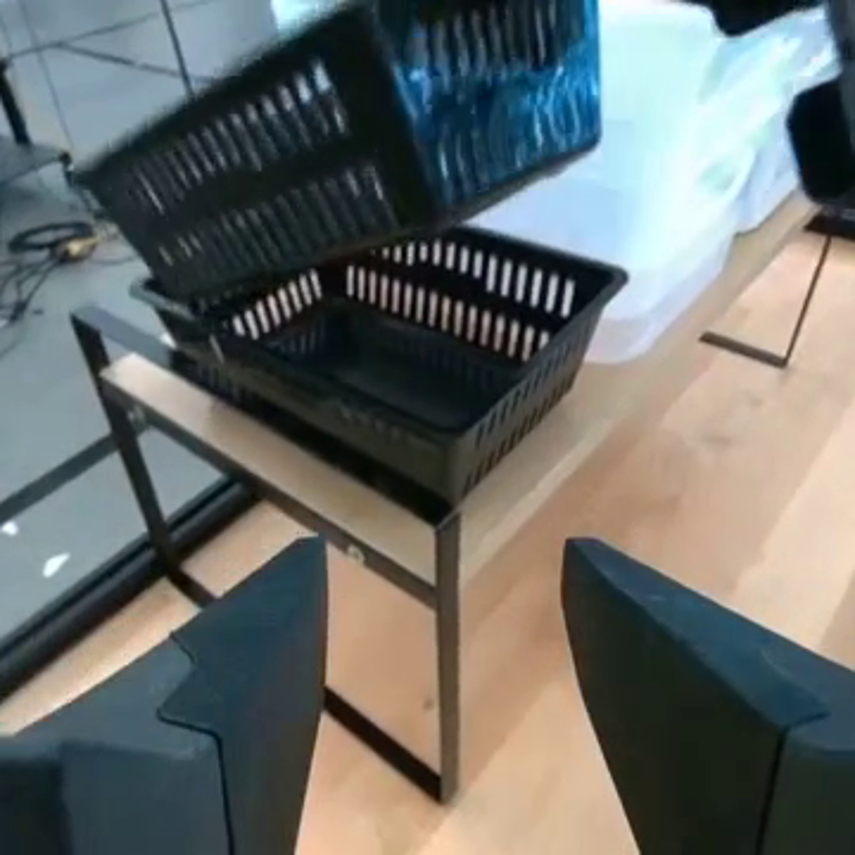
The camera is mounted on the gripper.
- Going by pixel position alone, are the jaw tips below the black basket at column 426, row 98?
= yes
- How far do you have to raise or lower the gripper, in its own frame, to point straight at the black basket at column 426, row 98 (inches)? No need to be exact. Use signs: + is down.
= -3
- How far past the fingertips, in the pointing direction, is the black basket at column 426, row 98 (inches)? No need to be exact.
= 3
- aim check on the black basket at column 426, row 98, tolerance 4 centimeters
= no
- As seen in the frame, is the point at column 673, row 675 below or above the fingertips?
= below
